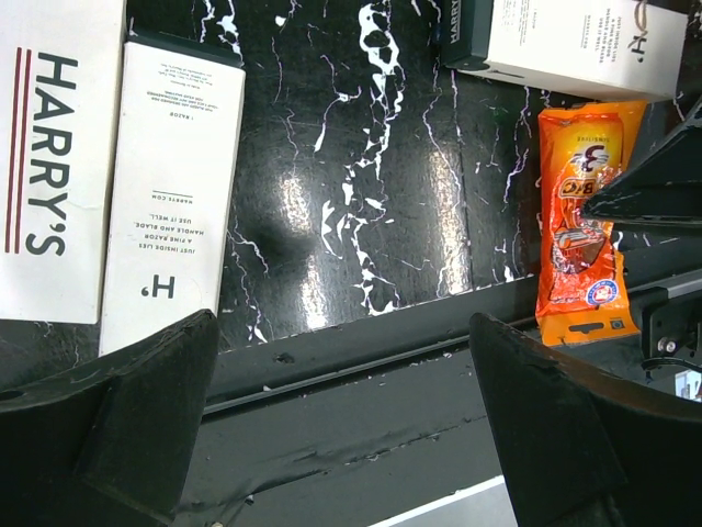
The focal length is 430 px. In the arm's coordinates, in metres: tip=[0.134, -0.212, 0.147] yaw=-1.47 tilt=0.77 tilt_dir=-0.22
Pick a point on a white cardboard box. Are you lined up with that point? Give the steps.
White cardboard box: at (181, 99)
Spot straight below the gripper: (286, 266)
Gap right in the image ≈ -0.058 m
Gap up in the image ≈ 0.093 m
Image right, in the arm's axes = (cos(yaw), sin(yaw)) = (cos(-1.47), sin(-1.47)) = (0.101, -0.995)
Image up, in the arm's axes = (-sin(yaw), cos(yaw)) = (0.995, 0.101)
Move = gap right · image right + gap up · image up = -0.058 · (0.101, -0.995) + 0.093 · (0.995, 0.101) = (0.087, 0.067) m
Target = tip + move = (0.134, -0.212) + (0.087, 0.067) = (0.221, -0.145) m
Distance to move = √(0.087² + 0.067²) = 0.110 m
Lined up (within 0.02 m)? 0.110 ≥ 0.02, so no
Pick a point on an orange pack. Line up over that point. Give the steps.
Orange pack: at (588, 142)
Spot straight below the gripper: (286, 266)
Gap right in the image ≈ 0.209 m
Gap up in the image ≈ 0.087 m
Image right, in the arm's axes = (cos(yaw), sin(yaw)) = (cos(-1.47), sin(-1.47)) = (0.101, -0.995)
Image up, in the arm's axes = (-sin(yaw), cos(yaw)) = (0.995, 0.101)
Move = gap right · image right + gap up · image up = 0.209 · (0.101, -0.995) + 0.087 · (0.995, 0.101) = (0.108, -0.199) m
Target = tip + move = (0.134, -0.212) + (0.108, -0.199) = (0.242, -0.411) m
Distance to move = √(0.108² + (-0.199)²) = 0.226 m
Lined up before moving (within 0.02 m)? 0.226 ≥ 0.02, so no
